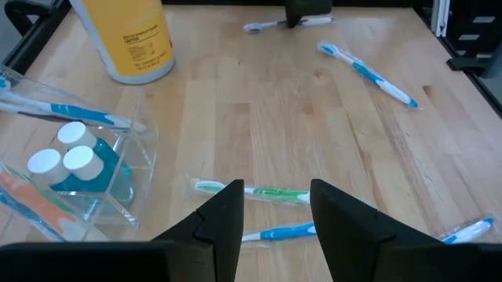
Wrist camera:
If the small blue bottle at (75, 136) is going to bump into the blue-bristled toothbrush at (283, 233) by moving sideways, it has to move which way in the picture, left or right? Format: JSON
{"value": "right"}
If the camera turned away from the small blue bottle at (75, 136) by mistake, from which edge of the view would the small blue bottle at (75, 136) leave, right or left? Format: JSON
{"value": "left"}
